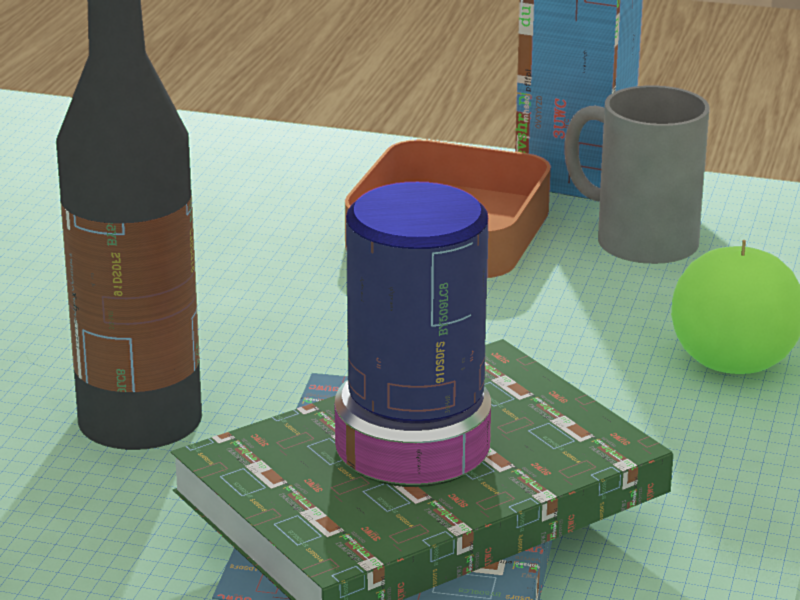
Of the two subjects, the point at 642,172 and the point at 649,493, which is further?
the point at 642,172

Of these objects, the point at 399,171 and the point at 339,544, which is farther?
the point at 399,171

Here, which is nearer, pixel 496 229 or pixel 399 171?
pixel 496 229

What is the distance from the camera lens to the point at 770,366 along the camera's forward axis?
1.341 metres

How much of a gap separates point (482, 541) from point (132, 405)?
258 mm

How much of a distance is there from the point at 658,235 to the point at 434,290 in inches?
16.87

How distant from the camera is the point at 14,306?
1.433m

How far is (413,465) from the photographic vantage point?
1.126 m

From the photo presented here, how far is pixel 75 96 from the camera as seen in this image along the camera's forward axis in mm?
1197

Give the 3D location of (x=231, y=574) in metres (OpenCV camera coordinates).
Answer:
(-0.088, 0.143, 1.110)

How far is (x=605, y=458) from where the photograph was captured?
1.163 meters

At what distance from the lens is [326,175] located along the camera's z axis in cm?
162.2

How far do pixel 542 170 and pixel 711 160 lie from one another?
5.380ft

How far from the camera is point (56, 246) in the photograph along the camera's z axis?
4.965 feet

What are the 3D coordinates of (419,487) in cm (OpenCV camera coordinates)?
(1.0, 10.0, 113.7)

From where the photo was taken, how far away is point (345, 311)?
56.22 inches

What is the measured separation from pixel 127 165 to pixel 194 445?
0.160 meters

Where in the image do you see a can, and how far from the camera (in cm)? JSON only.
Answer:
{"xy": [416, 301], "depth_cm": 108.9}
